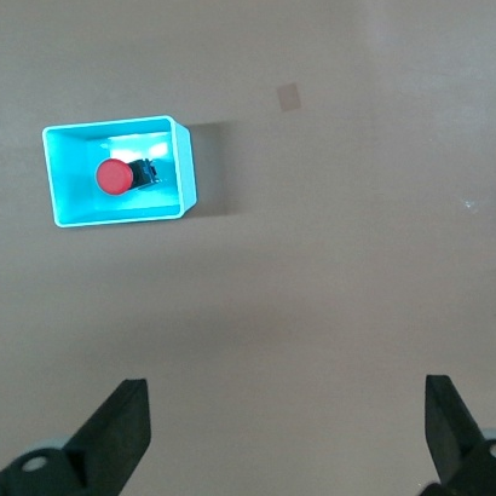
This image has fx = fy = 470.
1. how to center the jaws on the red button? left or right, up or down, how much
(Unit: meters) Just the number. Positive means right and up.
(-0.205, 0.071)
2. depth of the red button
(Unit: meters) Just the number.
0.492
